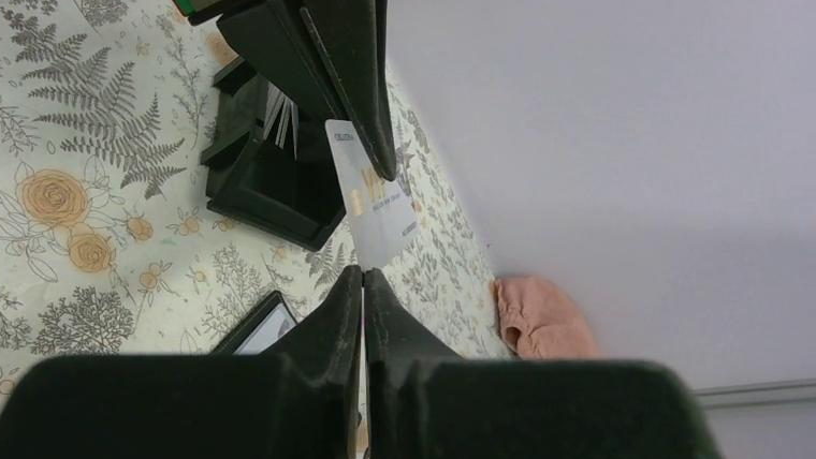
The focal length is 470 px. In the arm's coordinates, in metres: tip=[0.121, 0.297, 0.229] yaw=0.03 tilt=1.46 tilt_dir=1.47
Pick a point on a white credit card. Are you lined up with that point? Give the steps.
White credit card: at (378, 201)
Spot straight below the gripper: (83, 374)
Error right in the picture ≈ 0.012 m
Error up in the picture ≈ 0.036 m
Picture right, in the arm's axes = (cos(yaw), sin(yaw)) = (cos(0.03), sin(0.03)) = (1.000, 0.030)
Picture up, in the arm's axes = (-sin(yaw), cos(yaw)) = (-0.030, 1.000)
Move = error right · picture right + error up · picture up = 0.012 · (1.000, 0.030) + 0.036 · (-0.030, 1.000) = (0.011, 0.036) m
Goal = tip + move = (0.121, 0.297) + (0.011, 0.036) = (0.132, 0.333) m
Length of the move = √(0.011² + 0.036²) = 0.038 m
Lined up (within 0.02 m)? 0.038 ≥ 0.02, so no
